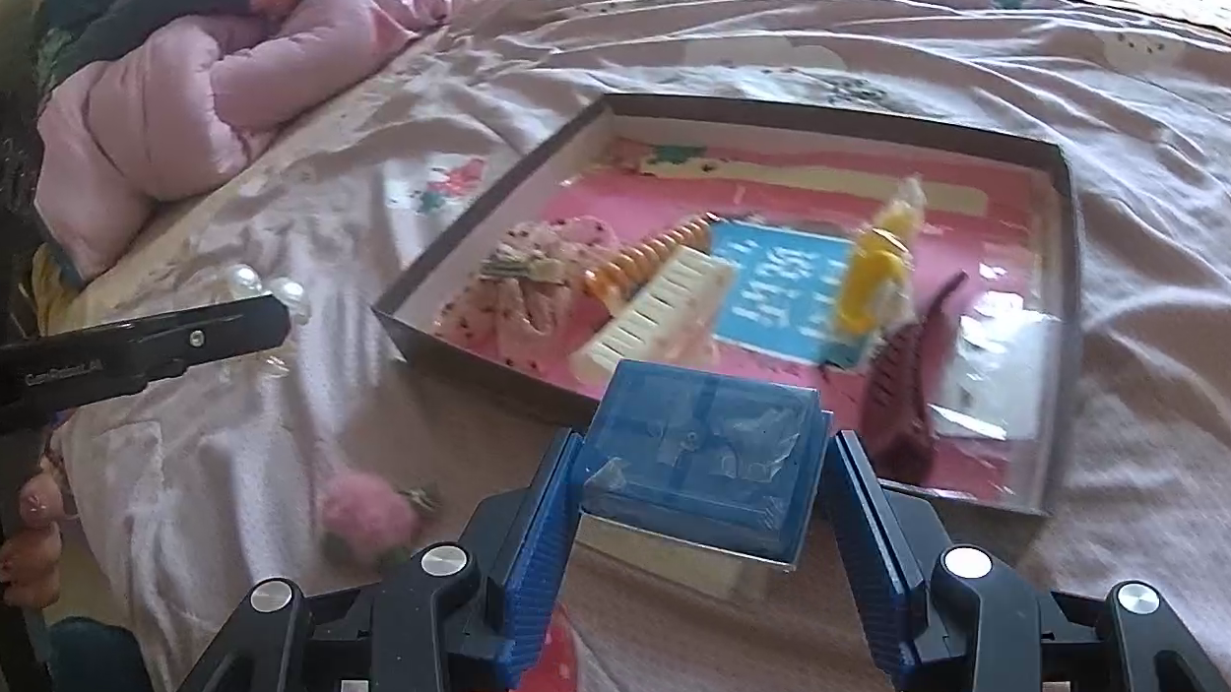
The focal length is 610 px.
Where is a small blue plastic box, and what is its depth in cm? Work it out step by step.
Location: (706, 443)
Endpoints: (590, 424), (817, 483)
Apparent size = sqrt((817 - 590)**2 + (483 - 424)**2) = 235 px
True size ~ 4.1 cm
Distance = focal length * true size / apparent size = 610 * 4.1 / 235 = 10.6 cm
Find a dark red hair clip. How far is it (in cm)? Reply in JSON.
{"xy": [903, 384], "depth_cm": 20.3}
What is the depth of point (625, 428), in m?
0.10
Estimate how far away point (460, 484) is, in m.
0.23
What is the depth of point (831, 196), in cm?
33.2
